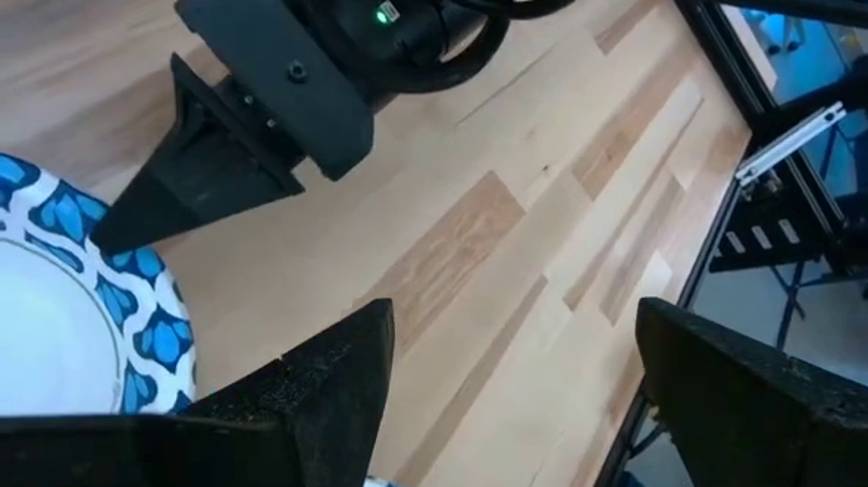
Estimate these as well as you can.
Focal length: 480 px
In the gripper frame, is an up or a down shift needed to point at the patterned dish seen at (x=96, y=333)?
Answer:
It's down in the gripper's frame.
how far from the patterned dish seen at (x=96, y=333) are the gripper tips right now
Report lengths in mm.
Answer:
It's 206 millimeters.
